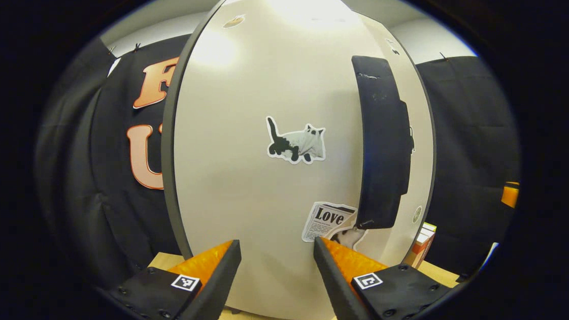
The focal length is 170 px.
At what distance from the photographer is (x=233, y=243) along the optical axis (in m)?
0.130

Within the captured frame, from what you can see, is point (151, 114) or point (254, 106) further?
point (151, 114)

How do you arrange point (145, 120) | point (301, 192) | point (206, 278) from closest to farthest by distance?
point (206, 278), point (301, 192), point (145, 120)

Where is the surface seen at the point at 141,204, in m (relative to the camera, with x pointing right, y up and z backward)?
(-0.657, -0.229, -0.502)

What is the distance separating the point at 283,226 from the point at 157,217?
2.355ft

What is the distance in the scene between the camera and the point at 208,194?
156 mm

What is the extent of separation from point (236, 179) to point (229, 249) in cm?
7.8

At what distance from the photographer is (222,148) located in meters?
0.156

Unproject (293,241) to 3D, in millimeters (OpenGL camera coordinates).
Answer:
(11, -99, -155)

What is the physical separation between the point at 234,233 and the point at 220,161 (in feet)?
0.301

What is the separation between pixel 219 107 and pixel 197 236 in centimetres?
17.3

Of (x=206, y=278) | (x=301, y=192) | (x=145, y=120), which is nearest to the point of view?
(x=206, y=278)

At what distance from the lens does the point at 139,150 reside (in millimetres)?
492

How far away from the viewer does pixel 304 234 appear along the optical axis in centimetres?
15.4

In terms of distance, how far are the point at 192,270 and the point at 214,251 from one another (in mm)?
37

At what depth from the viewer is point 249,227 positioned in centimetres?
15.6

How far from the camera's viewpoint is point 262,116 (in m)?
0.156

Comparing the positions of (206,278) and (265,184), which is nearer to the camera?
(206,278)

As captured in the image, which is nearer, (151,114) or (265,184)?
(265,184)

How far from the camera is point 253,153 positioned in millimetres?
156

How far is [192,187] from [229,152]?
63mm

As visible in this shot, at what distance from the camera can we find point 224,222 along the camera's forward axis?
0.156 m

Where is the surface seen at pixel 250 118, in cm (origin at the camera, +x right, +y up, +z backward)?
(-3.3, 4.8, -15.6)
